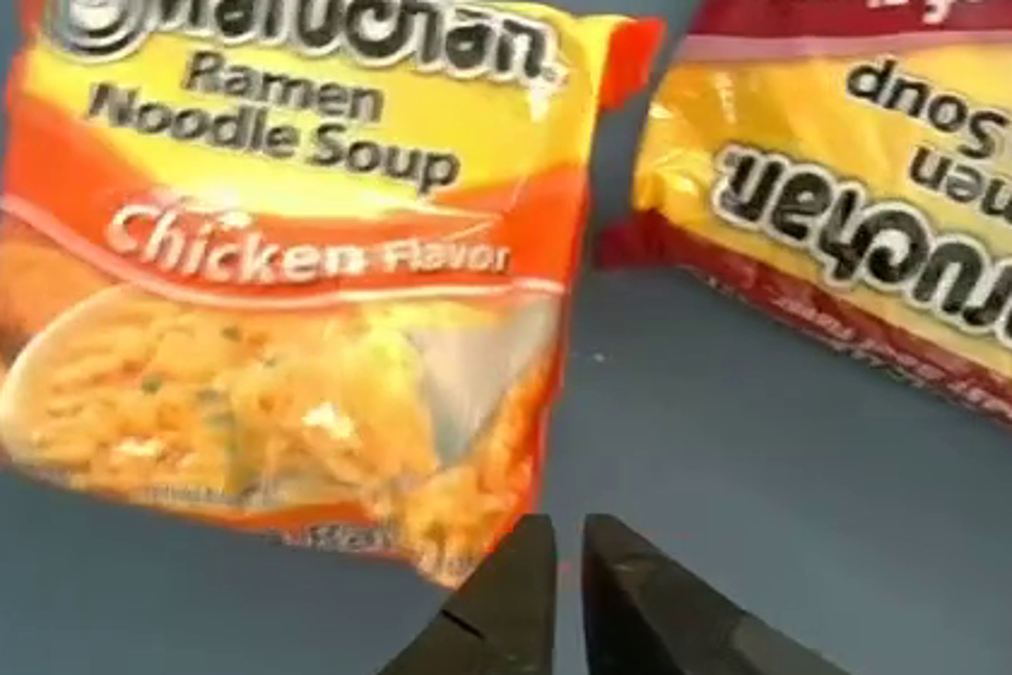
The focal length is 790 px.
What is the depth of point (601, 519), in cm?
10.5
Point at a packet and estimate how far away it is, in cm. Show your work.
Position in the image: (254, 353)
Edge pixels: (5, 155), (564, 311)
Span in pixels = sqrt((564 - 5)^2 + (311 - 155)^2) = 580 px
Physical span: about 10.7 cm
Depth = focal length * physical span / span in pixels = 790 * 10.7 / 580 = 14.6 cm
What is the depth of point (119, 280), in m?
0.139
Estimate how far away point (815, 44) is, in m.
0.139
